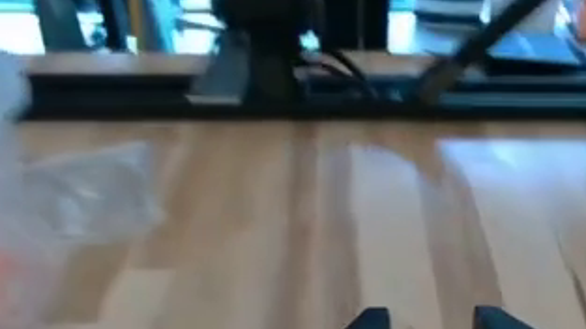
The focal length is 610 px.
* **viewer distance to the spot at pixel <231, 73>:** 65.4 centimeters.
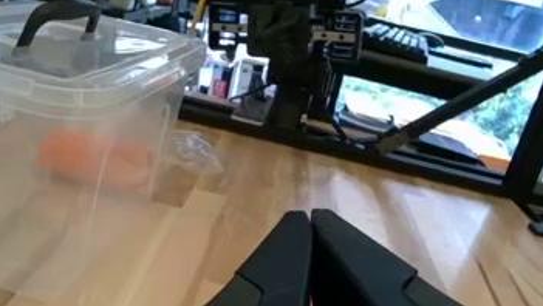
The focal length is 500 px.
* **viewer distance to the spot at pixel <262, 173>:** 57.9 centimeters.
